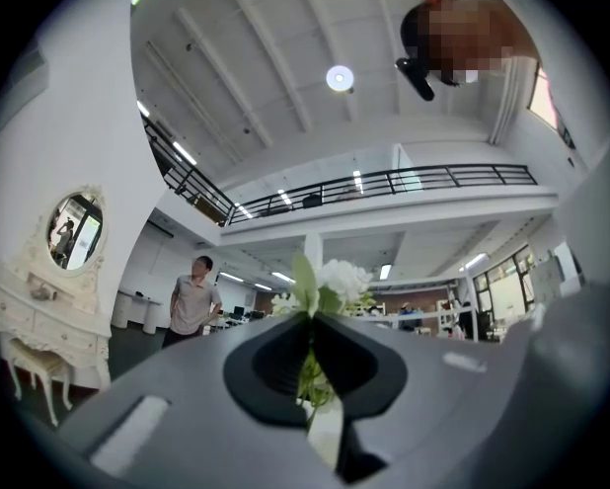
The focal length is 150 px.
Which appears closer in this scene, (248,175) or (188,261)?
(188,261)

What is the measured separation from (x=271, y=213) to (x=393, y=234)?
265.8 centimetres

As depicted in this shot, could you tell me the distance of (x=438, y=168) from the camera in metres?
2.105

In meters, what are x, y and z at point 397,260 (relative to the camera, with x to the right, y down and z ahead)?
(2.156, 0.379, 3.144)

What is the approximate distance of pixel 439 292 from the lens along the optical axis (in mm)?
5067

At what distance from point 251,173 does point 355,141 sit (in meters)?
3.307

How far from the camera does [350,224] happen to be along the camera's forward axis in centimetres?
216.4

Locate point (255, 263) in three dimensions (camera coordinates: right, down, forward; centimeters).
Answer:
(-155.9, 59.1, 451.8)

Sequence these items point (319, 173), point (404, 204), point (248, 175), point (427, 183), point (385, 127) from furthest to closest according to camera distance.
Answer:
point (319, 173)
point (248, 175)
point (385, 127)
point (427, 183)
point (404, 204)

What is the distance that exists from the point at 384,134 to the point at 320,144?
1806 millimetres

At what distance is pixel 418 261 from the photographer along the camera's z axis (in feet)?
11.436

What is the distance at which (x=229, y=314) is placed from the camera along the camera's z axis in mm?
5620

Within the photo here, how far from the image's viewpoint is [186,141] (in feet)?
12.991

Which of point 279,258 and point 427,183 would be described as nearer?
point 427,183

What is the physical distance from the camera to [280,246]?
353.2 centimetres

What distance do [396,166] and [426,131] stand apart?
4.302ft

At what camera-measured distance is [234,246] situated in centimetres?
307.6

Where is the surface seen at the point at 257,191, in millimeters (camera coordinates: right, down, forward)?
(-2236, -2482, 6531)

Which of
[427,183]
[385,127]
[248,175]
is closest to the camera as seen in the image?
[427,183]

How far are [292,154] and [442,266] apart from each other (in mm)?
5819

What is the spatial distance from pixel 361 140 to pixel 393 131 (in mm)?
925

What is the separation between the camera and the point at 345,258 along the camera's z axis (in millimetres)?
3781

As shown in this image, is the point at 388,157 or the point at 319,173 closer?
the point at 388,157
